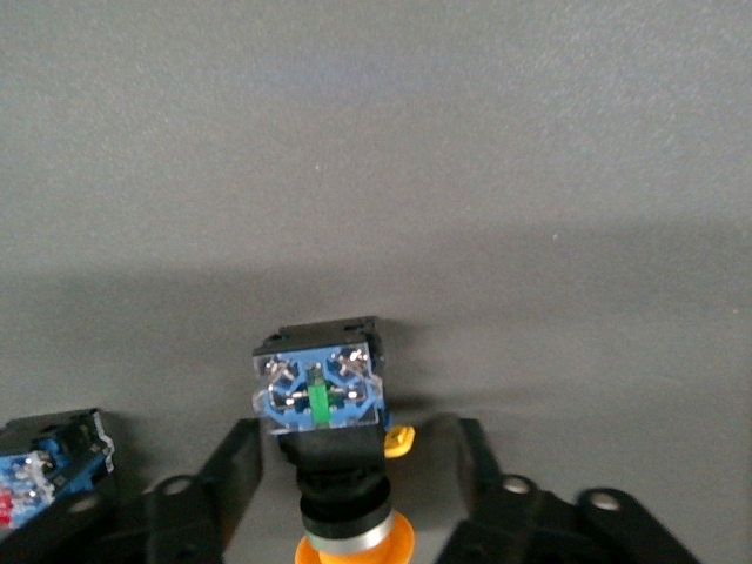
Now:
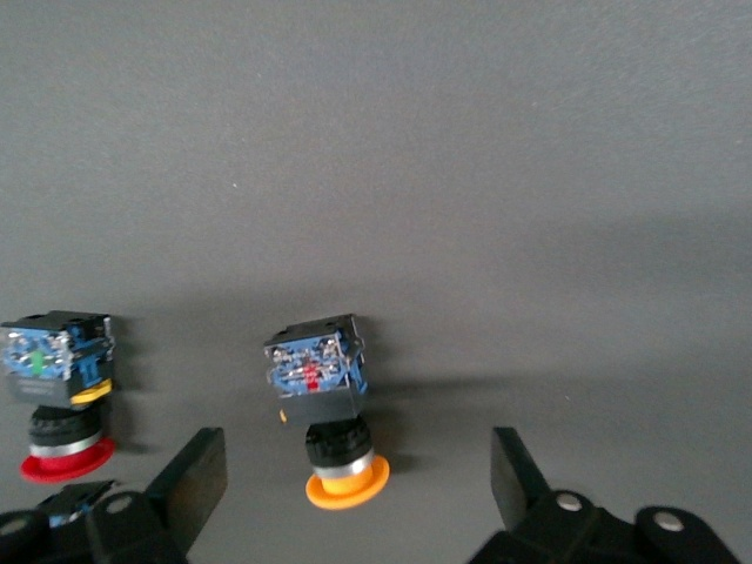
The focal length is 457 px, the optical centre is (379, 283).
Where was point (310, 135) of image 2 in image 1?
[42, 180]
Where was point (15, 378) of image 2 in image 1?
out of view
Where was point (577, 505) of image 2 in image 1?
on the gripper
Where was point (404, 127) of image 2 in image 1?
[163, 182]
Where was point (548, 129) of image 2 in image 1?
[340, 201]
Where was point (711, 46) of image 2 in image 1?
[528, 123]
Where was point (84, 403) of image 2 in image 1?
out of view
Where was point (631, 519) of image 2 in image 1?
on the gripper
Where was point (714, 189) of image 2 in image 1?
[534, 291]
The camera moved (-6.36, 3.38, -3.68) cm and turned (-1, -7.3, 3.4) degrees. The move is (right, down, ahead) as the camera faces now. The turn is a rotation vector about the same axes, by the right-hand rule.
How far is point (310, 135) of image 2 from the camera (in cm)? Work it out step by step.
Same point in image 1: (42, 180)
Lens distortion: small
Corrected for the turn = (42, 180) rotated by (1, 7.3, -3.4) degrees = (118, 197)
Disparity in x = 118 - 310 = -192 px
Pixels from centre = 118 - 379 = -261 px
Depth = (focal length * move right - pixels from centre * move ahead) / disparity = (457 * (-6.36) - (-261) * (-3.68)) / (-192) = (-2906.52 - 960.48) / (-192) = -3867 / (-192) = 20.1 cm
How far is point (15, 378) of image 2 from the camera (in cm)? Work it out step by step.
Same point in image 1: out of view, so can't triangulate
Depth by eye ~ 21.6 cm
